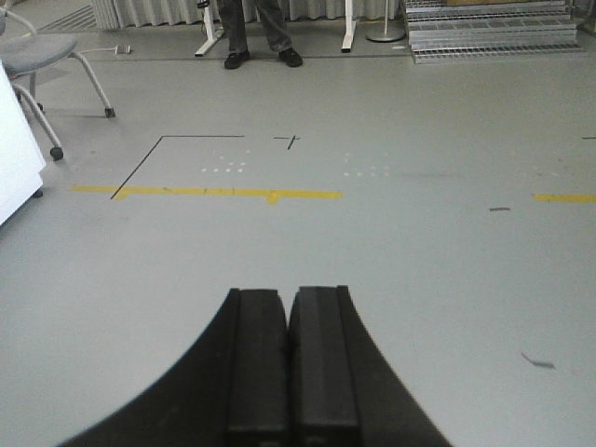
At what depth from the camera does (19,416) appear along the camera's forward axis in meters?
1.099

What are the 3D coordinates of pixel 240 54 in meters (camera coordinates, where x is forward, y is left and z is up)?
(3.050, 0.310, 0.980)

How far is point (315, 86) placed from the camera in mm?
2655

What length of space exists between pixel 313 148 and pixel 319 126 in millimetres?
219

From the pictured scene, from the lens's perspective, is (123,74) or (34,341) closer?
(34,341)

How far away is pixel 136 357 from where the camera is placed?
121.2cm

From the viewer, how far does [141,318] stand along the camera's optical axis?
4.320 ft

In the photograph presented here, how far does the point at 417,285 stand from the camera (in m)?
1.332

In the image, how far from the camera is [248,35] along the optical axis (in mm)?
3631

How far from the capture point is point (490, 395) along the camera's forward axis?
3.419 feet

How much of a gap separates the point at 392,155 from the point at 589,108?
99.6 centimetres

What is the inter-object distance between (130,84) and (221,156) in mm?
1242

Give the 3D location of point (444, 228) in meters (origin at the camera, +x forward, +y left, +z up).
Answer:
(1.529, -0.521, -0.087)

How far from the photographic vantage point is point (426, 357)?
3.731ft

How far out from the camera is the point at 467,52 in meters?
2.870

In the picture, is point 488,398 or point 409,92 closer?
point 488,398

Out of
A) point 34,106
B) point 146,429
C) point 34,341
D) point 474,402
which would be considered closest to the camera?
point 146,429

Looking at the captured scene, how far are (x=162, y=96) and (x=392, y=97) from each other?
1.322 meters

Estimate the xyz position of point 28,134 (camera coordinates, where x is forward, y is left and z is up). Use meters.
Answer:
(1.812, 1.013, 0.266)

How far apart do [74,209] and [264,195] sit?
74.7 cm

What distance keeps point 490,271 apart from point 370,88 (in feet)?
4.842

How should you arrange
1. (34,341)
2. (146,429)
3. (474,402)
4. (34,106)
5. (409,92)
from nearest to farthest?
(146,429) → (474,402) → (34,341) → (34,106) → (409,92)

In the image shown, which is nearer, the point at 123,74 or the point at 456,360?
the point at 456,360
